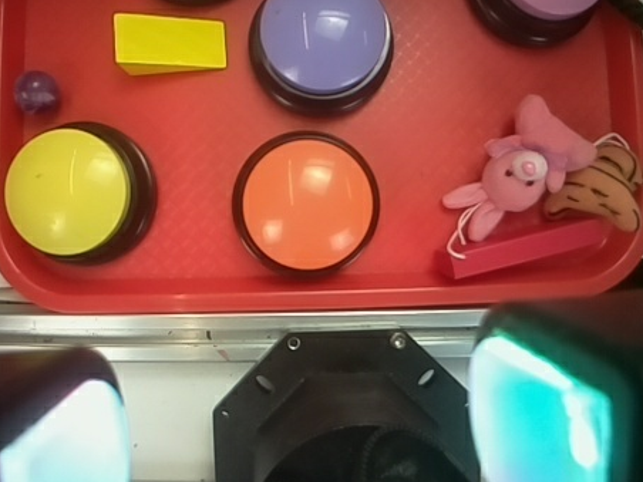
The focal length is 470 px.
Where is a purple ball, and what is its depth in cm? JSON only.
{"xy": [37, 93], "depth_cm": 27.2}
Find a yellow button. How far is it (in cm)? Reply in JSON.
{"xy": [67, 192], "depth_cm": 24.0}
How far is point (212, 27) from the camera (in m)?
0.282
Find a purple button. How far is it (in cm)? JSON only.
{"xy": [325, 31], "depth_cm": 25.7}
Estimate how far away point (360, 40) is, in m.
0.258
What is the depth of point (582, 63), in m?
0.292
